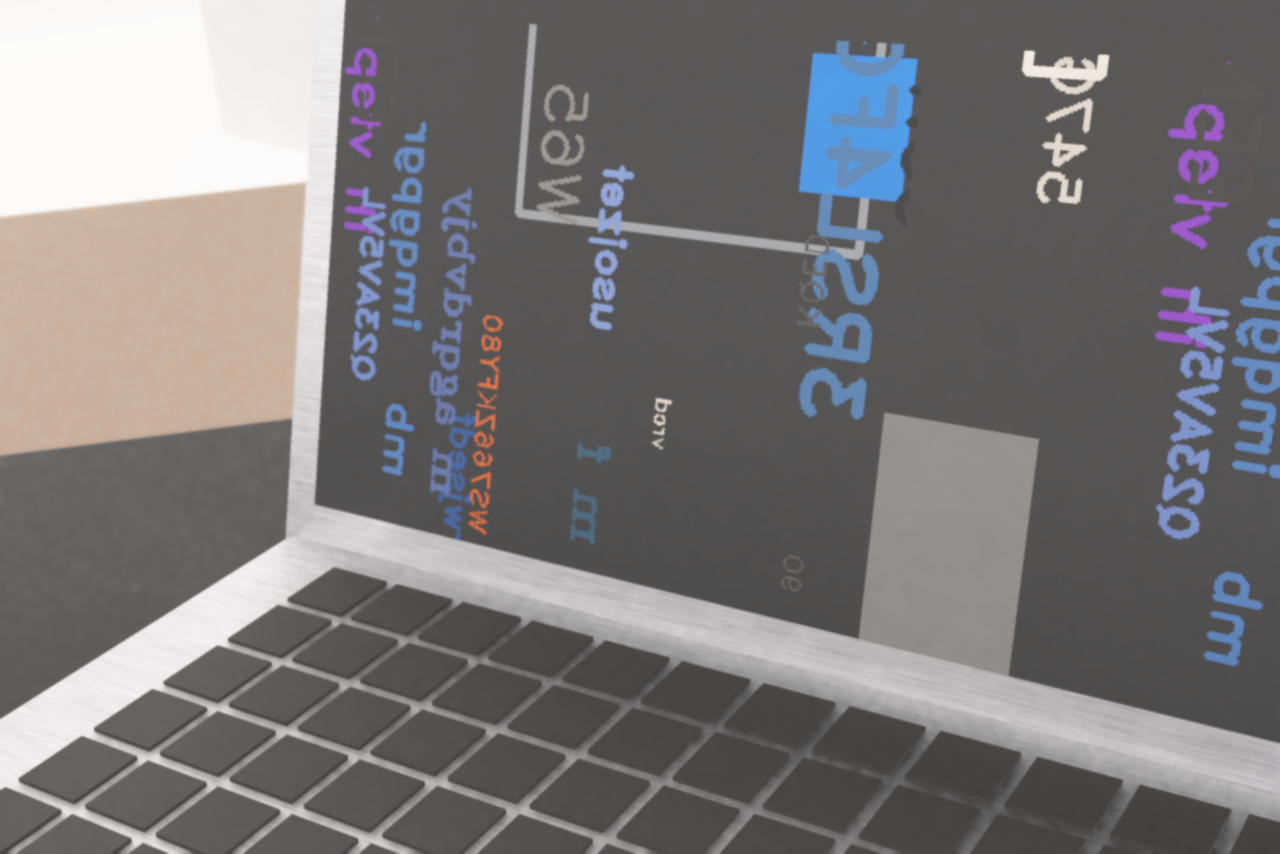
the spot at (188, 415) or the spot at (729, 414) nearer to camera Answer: The spot at (729, 414).
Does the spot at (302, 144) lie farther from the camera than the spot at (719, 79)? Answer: Yes.
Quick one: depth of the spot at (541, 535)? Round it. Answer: About 15 in.
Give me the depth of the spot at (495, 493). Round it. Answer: About 15 in.
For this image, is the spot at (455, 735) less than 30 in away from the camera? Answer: Yes.
